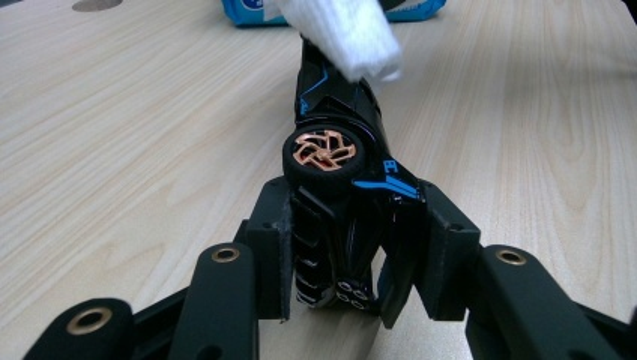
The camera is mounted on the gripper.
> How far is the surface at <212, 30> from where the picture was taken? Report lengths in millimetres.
About 298 millimetres from the camera.
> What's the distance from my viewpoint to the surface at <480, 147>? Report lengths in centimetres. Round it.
That's 19 centimetres.
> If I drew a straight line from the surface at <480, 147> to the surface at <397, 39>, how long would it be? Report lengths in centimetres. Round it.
approx 15 centimetres
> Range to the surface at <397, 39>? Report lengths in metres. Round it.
Close to 0.28 metres.
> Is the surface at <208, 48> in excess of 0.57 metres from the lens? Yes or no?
No.
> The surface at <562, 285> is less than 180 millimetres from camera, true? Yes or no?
Yes.
